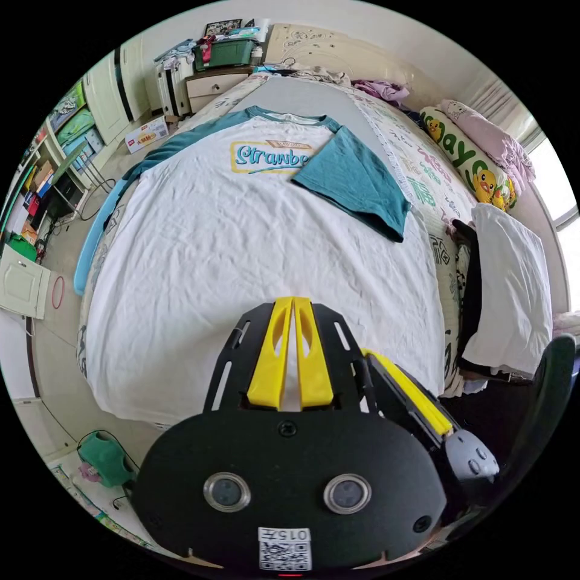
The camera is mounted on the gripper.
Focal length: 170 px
Input: For this image, determine the depth of the surface at [139, 286]. No need to be exact.
Output: 16 centimeters
Input: How far does the camera sit from the surface at [287, 398]? No need to be exact.
Output: 17 centimeters
Input: Please report the distance between the lens and the surface at [159, 403]. No need to be exact.
Output: 14 centimeters
Input: How far back from the lens is the surface at [279, 276]? No need to be exact.
Output: 20 centimeters
Input: How far is the surface at [435, 280] from where the picture was taken? No need to be exact.
Output: 25 centimeters
Input: What's the distance from my viewpoint to the surface at [240, 264]? No need to be exact.
Output: 19 centimeters
Input: Distance between the surface at [159, 403] and the surface at [209, 171] please
No need to be exact.
Output: 34 centimeters
